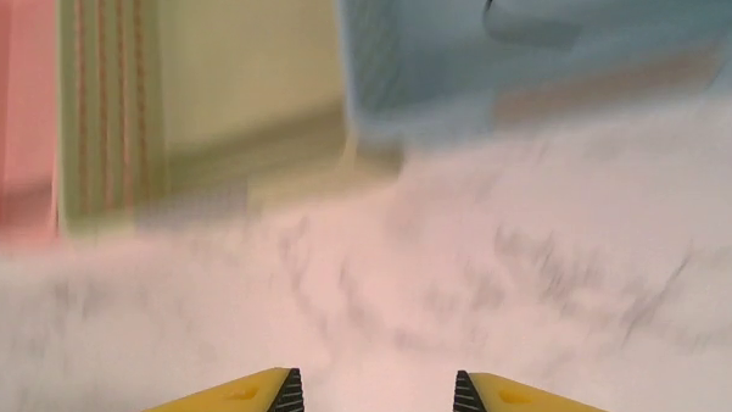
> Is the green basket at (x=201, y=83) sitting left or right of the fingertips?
left
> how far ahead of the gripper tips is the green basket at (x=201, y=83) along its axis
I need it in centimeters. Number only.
30.7
